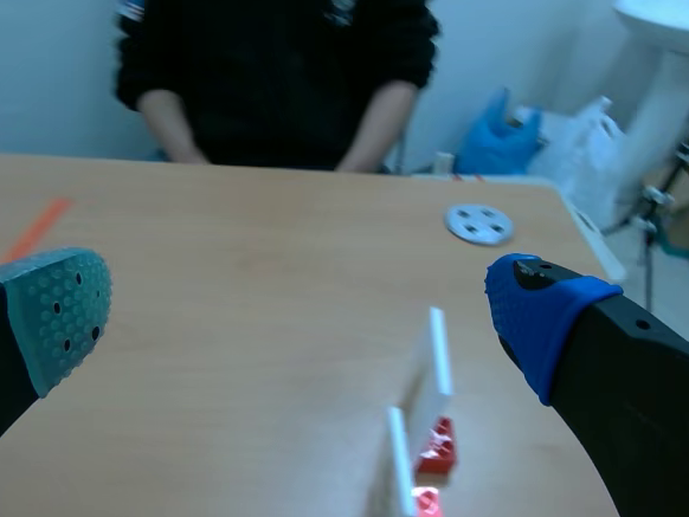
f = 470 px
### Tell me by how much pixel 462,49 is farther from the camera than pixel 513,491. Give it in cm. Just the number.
110.9

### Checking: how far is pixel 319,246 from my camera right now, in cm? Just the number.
48.5

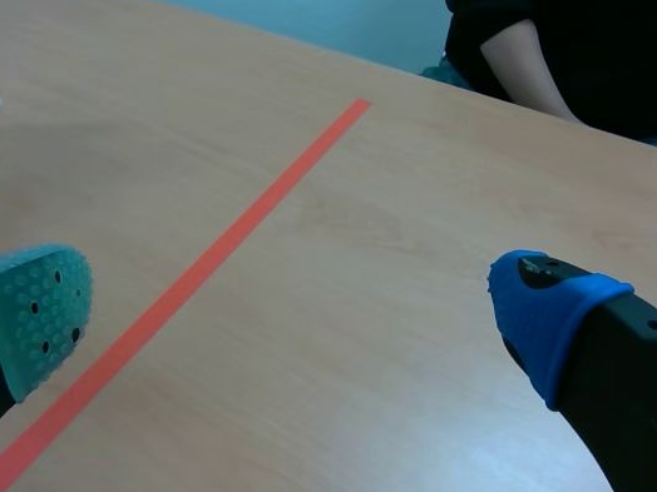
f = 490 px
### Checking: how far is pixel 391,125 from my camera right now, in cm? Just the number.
56.1

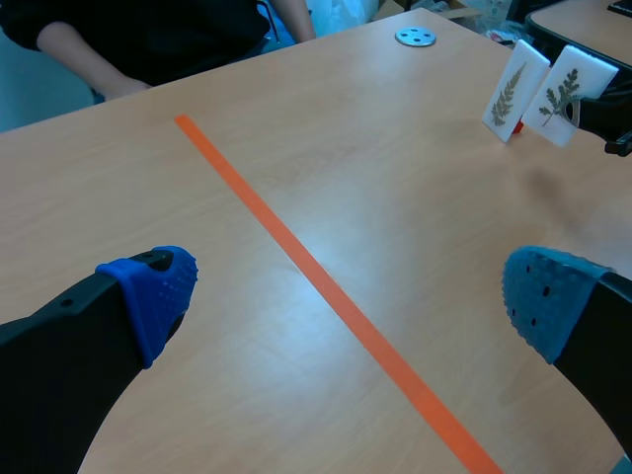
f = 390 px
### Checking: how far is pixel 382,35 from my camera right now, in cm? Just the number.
73.2

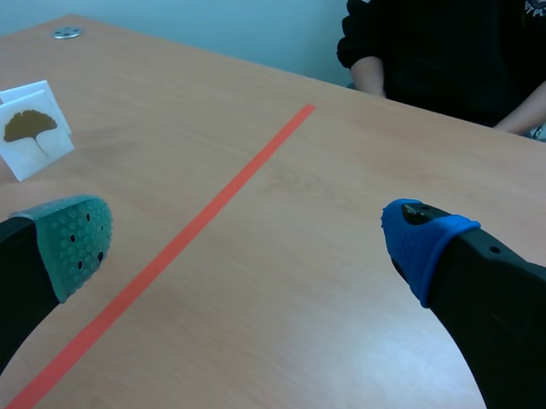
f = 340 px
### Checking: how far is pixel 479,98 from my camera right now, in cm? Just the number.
73.5

